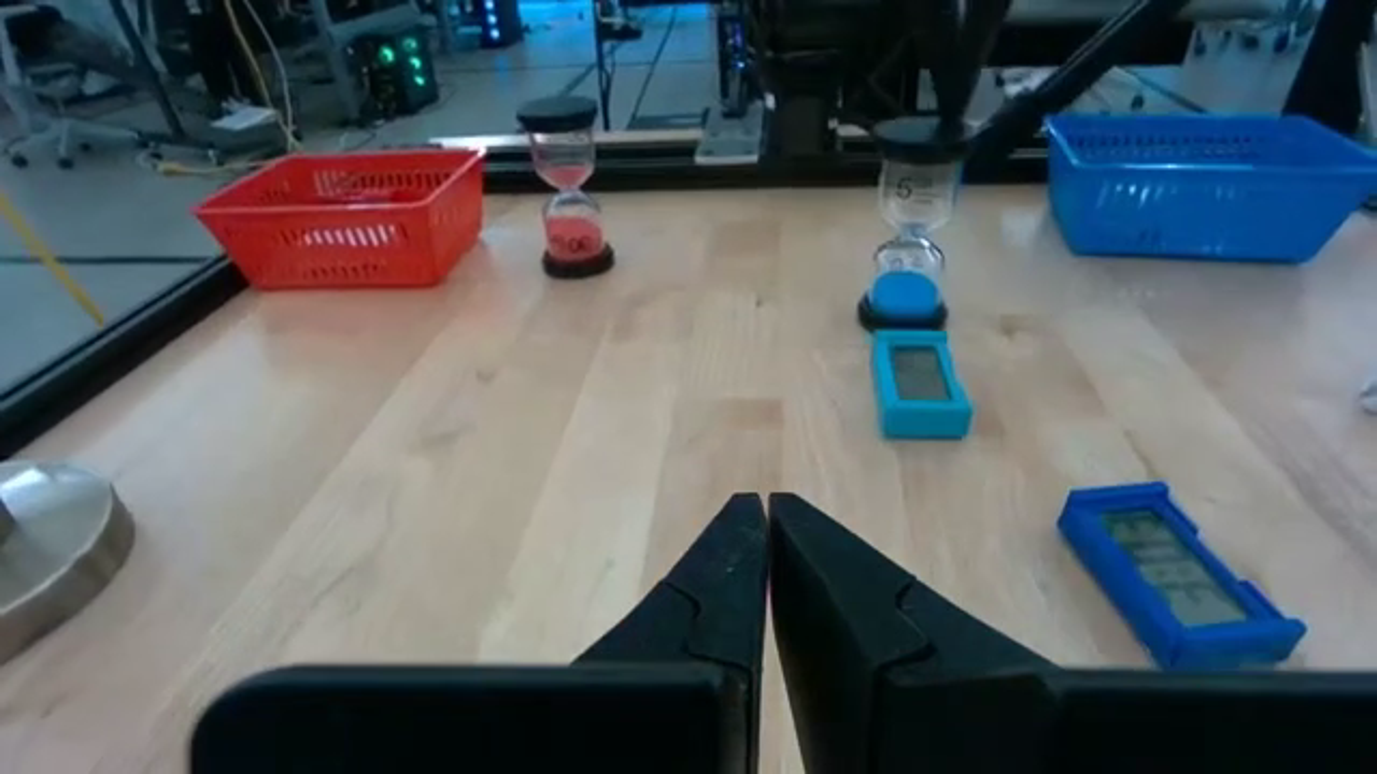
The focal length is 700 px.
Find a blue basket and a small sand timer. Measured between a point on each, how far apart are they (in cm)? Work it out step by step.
Blue basket: pixel (1184, 185), depth ≈ 37.3 cm
Small sand timer: pixel (556, 117), depth ≈ 38.7 cm
Offset across the image ≈ 34.5 cm
Depth offset = 38.7 − 37.3 = 1.4 cm
Straight-line distance = √(offset across the image² + depth offset²) = √(34.5² + 1.4²) = 34.5 cm
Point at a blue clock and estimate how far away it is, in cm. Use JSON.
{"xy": [1208, 624], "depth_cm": 19.7}
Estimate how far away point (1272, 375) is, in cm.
31.0
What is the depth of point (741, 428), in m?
0.303
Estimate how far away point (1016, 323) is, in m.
0.360
